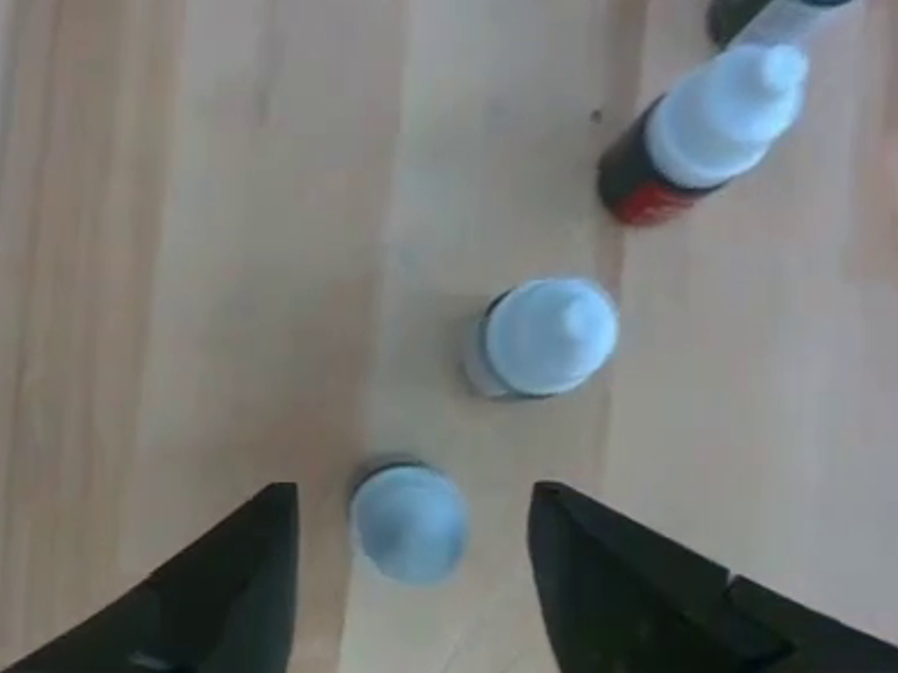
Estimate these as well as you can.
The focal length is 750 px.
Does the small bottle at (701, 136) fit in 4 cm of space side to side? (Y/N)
Y
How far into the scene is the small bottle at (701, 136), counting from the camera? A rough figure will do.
Approximately 11 cm
